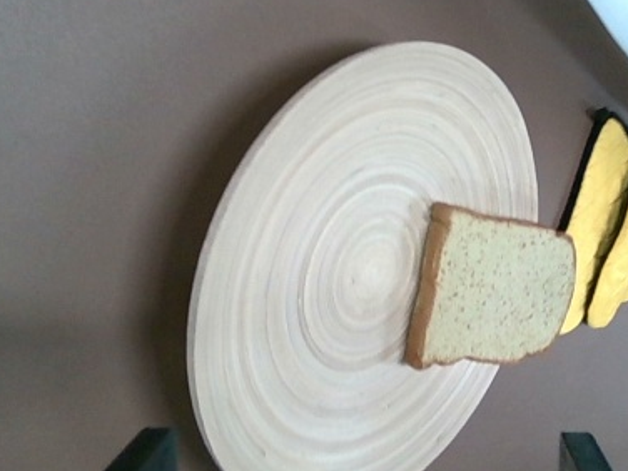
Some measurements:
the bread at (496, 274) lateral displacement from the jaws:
right 7 cm
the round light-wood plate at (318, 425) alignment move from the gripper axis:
left 5 cm, then down 10 cm
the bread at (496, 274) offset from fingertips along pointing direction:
31 cm
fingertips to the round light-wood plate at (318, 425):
26 cm
